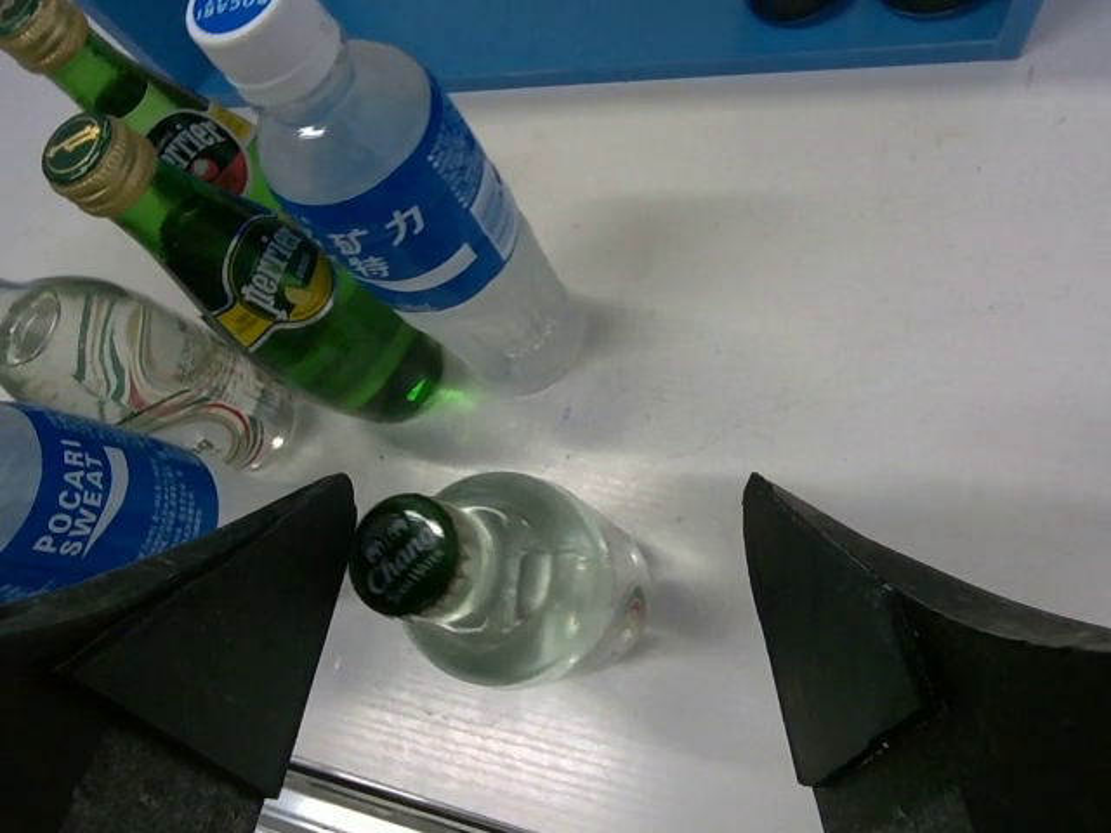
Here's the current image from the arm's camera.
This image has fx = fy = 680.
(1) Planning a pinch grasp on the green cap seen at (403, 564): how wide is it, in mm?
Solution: I'd say 24 mm.
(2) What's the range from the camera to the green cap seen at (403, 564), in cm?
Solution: Its depth is about 14.4 cm.
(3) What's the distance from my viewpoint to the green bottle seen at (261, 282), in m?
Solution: Close to 0.250 m.
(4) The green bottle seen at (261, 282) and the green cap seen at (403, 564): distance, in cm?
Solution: Close to 15.4 cm.
